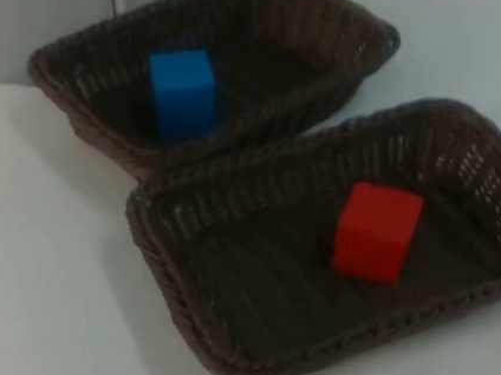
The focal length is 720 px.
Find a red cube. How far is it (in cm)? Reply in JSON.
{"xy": [379, 217], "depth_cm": 50.5}
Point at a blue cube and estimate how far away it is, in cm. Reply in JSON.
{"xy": [182, 74], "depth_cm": 60.0}
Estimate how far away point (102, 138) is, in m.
0.550
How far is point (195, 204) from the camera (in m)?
0.544
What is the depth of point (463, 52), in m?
0.749
